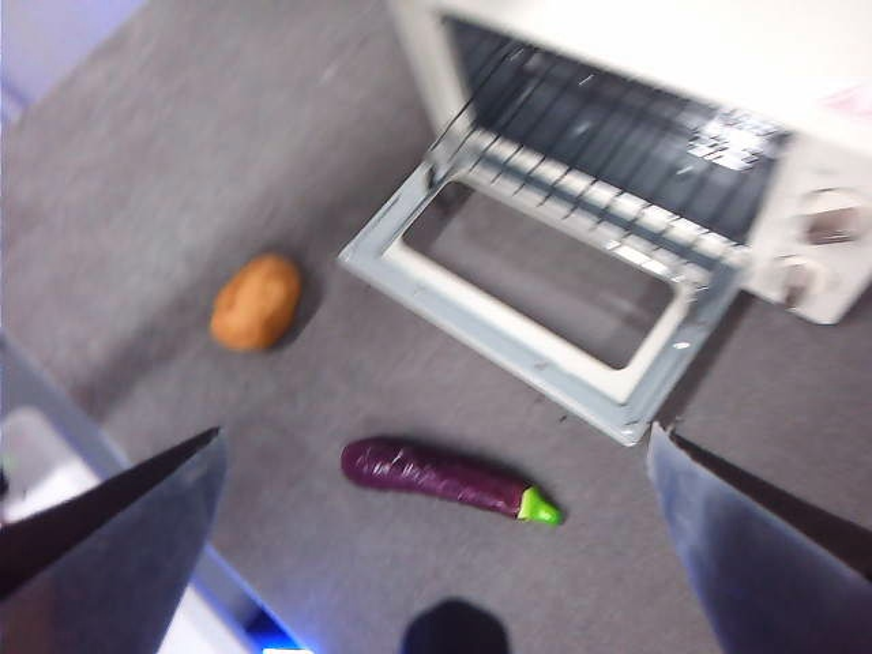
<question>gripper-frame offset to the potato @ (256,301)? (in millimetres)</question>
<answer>left: 166, then down: 103, then forward: 403</answer>
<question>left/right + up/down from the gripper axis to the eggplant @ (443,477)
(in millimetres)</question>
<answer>left: 3, then down: 193</answer>
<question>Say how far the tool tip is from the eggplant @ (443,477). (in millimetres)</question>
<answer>334</answer>
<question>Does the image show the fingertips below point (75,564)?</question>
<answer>no</answer>
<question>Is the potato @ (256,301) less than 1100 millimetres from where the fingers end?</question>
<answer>yes</answer>
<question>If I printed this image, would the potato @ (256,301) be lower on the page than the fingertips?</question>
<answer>no</answer>
